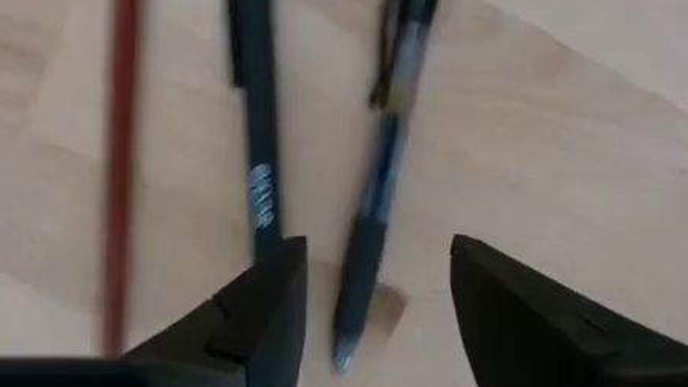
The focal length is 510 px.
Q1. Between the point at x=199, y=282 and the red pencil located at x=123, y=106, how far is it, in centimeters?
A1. It comes to 5.8 centimeters.

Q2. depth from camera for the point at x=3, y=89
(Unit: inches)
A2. 5.5 inches from the camera.

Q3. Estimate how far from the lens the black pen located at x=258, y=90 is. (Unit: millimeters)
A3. Maybe 140 millimeters.

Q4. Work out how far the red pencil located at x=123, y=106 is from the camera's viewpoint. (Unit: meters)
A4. 0.142 meters, roughly.

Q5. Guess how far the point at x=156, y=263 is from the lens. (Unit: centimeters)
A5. Looks like 15.4 centimeters.

